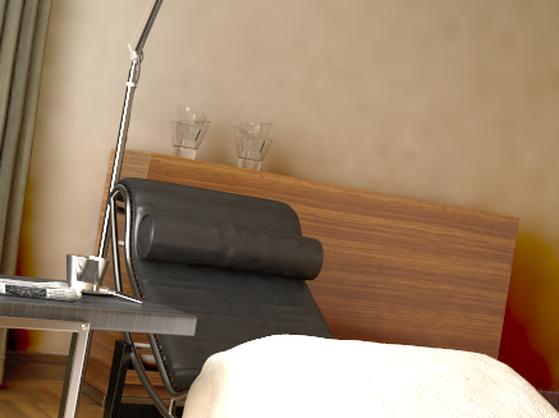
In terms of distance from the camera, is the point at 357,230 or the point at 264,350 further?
the point at 357,230

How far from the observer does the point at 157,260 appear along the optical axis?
327 cm

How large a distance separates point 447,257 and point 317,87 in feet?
2.96

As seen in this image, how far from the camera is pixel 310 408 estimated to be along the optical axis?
2.23 m

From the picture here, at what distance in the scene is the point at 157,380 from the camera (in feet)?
13.4

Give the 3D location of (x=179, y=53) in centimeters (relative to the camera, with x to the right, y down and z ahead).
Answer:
(-39, -62, 448)

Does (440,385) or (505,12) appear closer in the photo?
(440,385)

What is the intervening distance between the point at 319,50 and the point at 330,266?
3.21 ft

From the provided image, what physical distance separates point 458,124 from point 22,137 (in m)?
2.04

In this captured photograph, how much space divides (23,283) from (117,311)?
221mm

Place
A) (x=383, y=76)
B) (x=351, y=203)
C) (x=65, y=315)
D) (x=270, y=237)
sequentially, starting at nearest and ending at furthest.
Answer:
(x=65, y=315) < (x=270, y=237) < (x=351, y=203) < (x=383, y=76)

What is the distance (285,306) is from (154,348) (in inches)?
19.1

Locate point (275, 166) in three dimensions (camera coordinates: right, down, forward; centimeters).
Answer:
(-1, -18, 471)

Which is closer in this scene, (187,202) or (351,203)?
(187,202)

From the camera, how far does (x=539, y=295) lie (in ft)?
17.7

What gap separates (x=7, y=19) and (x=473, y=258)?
208cm

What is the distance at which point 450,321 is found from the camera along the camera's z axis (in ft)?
15.2

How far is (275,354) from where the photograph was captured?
2.40 metres

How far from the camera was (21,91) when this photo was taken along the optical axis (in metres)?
3.91

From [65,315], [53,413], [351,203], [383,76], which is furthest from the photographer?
[383,76]

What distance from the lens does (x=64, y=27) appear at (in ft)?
14.0

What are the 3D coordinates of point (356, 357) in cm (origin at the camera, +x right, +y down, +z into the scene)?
(16, 31, 239)

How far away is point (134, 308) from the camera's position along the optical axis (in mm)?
2454
